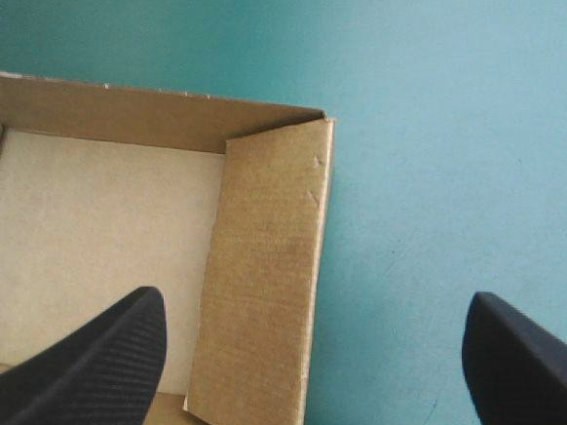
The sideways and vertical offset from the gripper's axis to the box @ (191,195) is 9 centimetres to the left and 5 centimetres down.
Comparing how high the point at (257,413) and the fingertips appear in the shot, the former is lower.
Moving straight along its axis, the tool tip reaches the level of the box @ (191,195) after 24 centimetres.
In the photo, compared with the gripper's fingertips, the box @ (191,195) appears higher.
